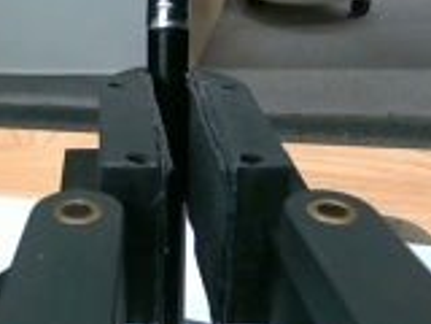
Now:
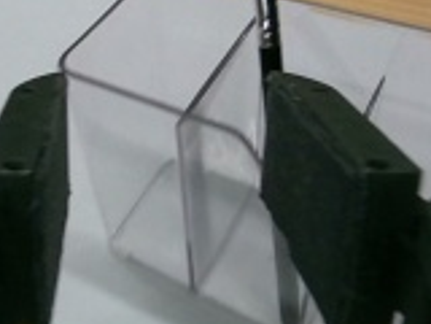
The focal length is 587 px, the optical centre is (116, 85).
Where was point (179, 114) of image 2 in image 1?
out of view
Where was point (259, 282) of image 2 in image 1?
out of view
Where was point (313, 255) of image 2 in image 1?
on the gripper
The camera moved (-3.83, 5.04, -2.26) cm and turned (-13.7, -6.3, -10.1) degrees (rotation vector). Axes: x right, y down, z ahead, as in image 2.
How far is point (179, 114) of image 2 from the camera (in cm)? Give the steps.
Match in image 1: out of view, so can't triangulate
Estimated depth ~ 15.7 cm
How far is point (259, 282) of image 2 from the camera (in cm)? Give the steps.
Match in image 1: out of view, so can't triangulate
Estimated depth ~ 19.0 cm
